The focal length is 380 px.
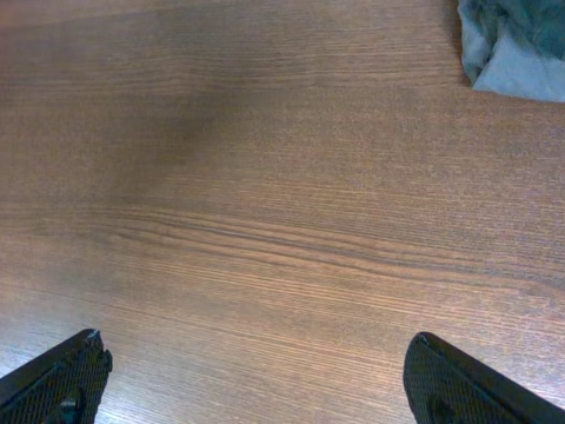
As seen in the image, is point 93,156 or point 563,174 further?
point 93,156

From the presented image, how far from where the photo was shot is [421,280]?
0.32 meters

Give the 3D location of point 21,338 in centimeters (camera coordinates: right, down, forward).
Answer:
(-28.8, 14.0, 39.9)

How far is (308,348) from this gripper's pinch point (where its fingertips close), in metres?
0.25

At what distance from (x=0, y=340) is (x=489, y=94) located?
0.55 meters

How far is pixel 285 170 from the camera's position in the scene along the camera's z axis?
363mm

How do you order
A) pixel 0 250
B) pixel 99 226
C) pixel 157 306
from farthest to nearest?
pixel 0 250 > pixel 99 226 > pixel 157 306

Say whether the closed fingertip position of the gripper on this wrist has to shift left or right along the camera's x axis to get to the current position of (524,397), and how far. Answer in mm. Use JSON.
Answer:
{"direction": "right", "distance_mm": 46}

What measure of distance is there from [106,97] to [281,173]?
0.24 metres

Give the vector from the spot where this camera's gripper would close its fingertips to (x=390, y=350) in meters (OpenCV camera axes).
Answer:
(0.093, 0.077, 0.219)

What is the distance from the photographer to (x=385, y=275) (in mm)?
325

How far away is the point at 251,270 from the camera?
0.35 m

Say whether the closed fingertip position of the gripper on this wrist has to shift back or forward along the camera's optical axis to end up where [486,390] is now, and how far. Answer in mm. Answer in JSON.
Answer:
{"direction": "back", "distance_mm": 28}

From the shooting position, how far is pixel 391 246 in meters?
0.33

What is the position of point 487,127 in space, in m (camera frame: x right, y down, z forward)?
(0.170, -0.070, 0.328)

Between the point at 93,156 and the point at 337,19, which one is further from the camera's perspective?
the point at 93,156

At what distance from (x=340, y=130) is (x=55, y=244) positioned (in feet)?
1.09

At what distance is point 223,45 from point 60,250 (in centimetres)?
28.8

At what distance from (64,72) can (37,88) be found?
4.4 centimetres

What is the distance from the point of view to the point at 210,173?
381 mm

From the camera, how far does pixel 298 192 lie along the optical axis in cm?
35.6

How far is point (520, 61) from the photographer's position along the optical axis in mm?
298

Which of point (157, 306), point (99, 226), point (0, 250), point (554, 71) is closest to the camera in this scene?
point (554, 71)

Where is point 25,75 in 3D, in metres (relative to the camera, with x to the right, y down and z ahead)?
(-0.335, -0.177, 0.470)

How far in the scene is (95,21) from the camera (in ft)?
1.50

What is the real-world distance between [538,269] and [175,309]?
1.008 ft
